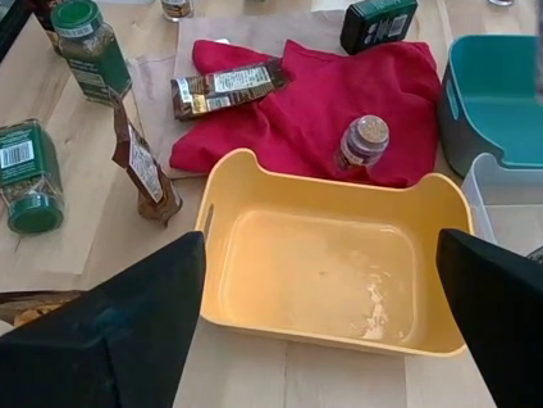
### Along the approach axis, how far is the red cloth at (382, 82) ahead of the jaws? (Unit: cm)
about 38 cm

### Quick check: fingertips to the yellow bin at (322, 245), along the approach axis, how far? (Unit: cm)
about 25 cm

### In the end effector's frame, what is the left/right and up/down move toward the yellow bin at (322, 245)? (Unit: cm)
3 cm to the right, 13 cm down

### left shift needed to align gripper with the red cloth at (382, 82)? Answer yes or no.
no

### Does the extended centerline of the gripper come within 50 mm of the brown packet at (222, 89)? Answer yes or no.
no

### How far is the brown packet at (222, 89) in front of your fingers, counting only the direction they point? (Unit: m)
about 0.36 m

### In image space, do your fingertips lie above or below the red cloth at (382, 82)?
below

